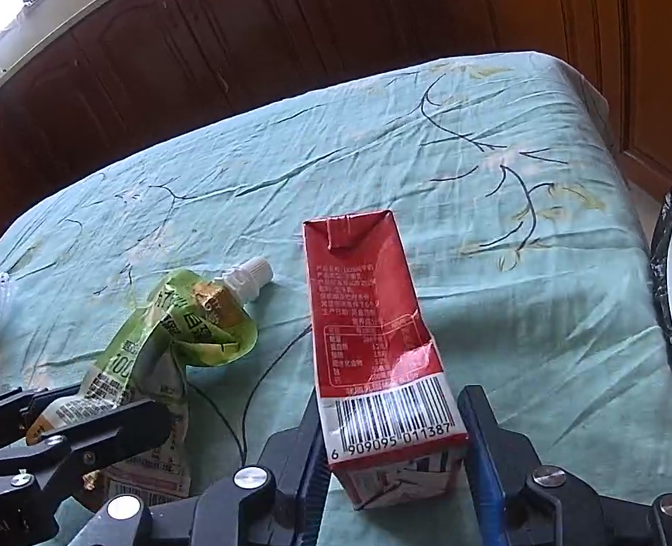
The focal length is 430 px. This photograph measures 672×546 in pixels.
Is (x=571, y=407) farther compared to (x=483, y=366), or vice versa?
(x=483, y=366)

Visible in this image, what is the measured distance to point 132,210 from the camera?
35.9cm

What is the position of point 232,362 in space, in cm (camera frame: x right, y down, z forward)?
(-4.8, 4.1, 19.2)

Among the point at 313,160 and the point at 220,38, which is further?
the point at 220,38

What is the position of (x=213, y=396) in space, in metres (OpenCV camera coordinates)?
(-0.056, 0.054, 0.183)

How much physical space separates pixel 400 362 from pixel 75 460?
113mm

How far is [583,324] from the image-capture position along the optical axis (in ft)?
0.435

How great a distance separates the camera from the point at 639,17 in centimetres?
46.7

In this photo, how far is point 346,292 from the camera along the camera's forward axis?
0.409 feet

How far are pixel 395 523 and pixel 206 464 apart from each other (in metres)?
0.084

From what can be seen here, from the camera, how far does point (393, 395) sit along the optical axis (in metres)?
0.101

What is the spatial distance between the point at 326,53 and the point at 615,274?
145.4cm

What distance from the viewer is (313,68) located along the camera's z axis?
54.91 inches

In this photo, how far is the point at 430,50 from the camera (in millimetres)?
1347

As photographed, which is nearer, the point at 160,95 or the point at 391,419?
the point at 391,419

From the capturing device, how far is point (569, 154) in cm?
19.2

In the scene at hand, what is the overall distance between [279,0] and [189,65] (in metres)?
0.364

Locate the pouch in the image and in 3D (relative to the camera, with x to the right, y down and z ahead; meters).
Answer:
(160, 357), at (-0.075, 0.035, 0.170)
